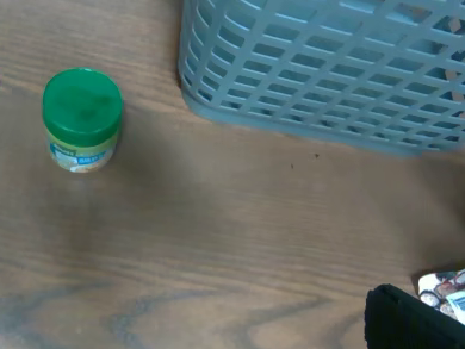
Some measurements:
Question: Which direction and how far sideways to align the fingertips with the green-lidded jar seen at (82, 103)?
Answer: 77 mm left.

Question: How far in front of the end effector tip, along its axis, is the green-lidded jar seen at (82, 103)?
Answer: Approx. 240 mm.

